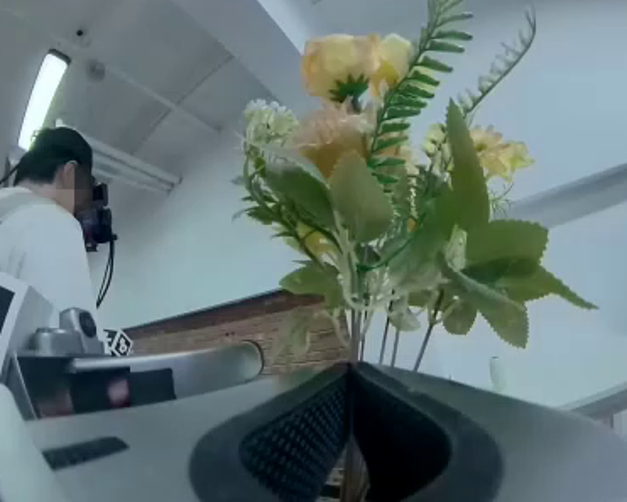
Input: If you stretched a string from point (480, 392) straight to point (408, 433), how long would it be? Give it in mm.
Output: 27
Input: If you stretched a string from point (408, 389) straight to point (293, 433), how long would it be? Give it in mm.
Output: 39
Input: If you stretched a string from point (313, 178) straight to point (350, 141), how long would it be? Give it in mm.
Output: 24
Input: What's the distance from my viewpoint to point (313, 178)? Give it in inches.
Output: 4.3
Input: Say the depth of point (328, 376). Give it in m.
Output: 0.091
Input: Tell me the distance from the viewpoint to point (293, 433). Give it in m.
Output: 0.066
